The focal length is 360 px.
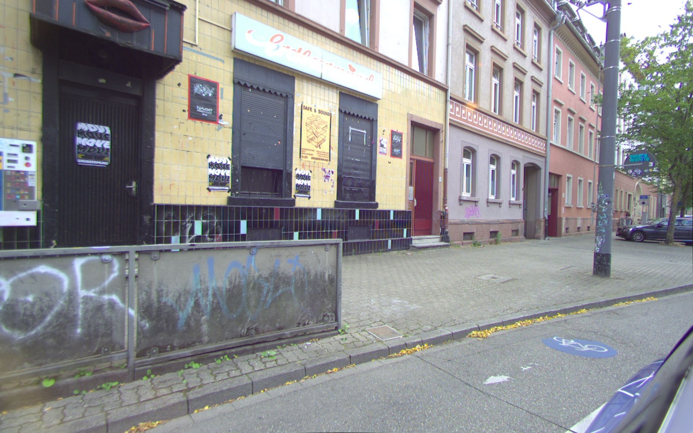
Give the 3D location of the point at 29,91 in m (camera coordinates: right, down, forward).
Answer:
(-4.18, -1.56, 4.80)

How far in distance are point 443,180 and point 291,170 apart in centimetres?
613

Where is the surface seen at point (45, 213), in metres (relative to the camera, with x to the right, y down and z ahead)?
(-4.03, 0.01, 4.87)

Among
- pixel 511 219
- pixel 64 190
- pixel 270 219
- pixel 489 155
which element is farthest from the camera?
pixel 511 219

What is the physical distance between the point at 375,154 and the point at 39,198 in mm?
6980

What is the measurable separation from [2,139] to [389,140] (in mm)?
7864

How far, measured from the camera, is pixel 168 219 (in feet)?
19.4

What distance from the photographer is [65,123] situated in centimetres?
518

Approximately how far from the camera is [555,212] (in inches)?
828

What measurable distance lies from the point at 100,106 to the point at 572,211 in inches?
951

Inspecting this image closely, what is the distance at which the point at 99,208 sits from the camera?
5472 mm

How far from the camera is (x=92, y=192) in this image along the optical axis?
17.8ft

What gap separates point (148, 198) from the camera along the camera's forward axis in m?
5.87

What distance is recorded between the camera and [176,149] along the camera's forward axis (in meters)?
6.09

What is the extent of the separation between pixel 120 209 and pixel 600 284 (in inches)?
353

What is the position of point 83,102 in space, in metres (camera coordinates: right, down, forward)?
(-3.85, -1.58, 5.34)

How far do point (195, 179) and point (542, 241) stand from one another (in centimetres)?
1557

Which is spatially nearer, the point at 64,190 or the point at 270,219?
the point at 64,190

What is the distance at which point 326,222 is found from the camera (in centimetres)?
831

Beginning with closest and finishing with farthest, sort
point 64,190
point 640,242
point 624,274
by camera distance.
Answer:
point 64,190 → point 624,274 → point 640,242

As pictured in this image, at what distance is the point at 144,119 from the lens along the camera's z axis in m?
5.74

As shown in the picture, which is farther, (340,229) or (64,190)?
(340,229)

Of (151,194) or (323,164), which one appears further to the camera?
(323,164)
